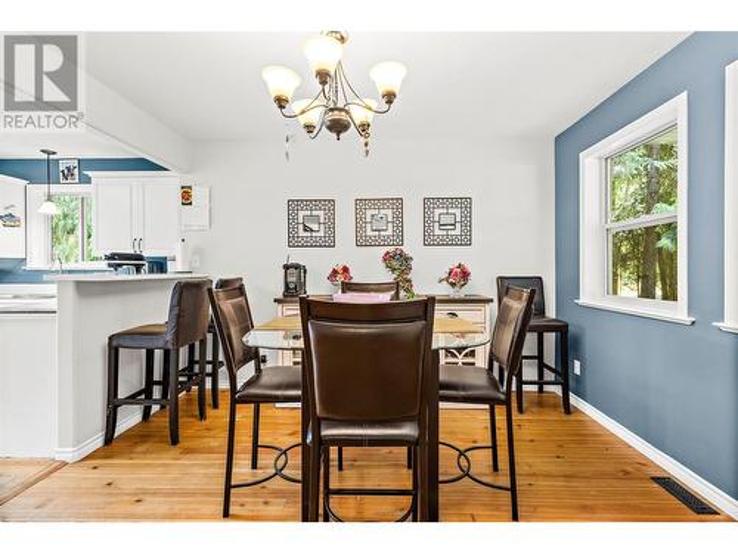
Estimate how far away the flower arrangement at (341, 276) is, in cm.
391.4
